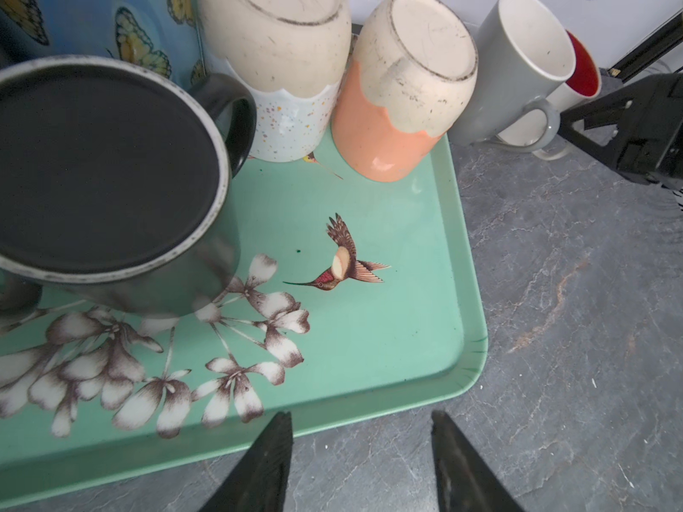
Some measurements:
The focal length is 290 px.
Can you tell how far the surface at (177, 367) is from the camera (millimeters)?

about 177 mm

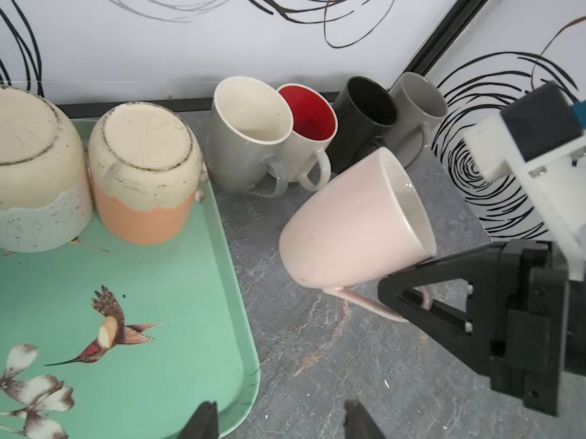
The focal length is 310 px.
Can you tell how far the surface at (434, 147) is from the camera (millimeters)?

about 671 mm

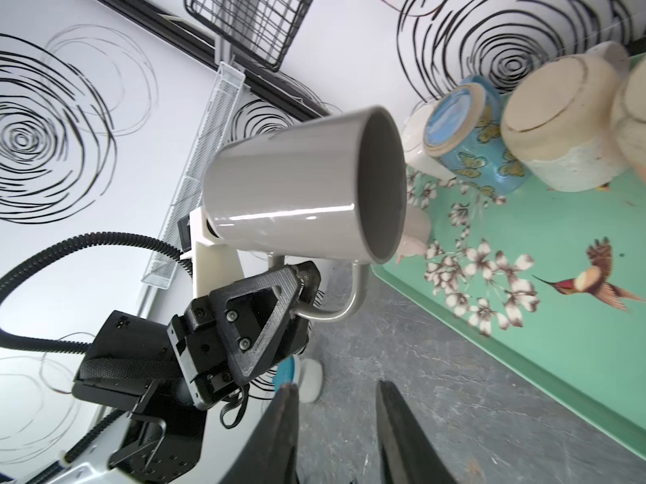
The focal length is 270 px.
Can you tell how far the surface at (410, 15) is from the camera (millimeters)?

about 387 mm

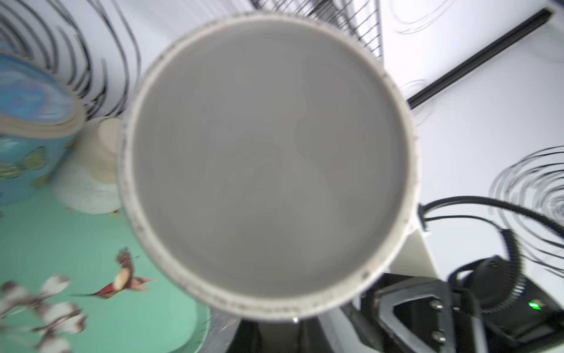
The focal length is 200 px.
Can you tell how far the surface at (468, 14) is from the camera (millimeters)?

about 471 mm

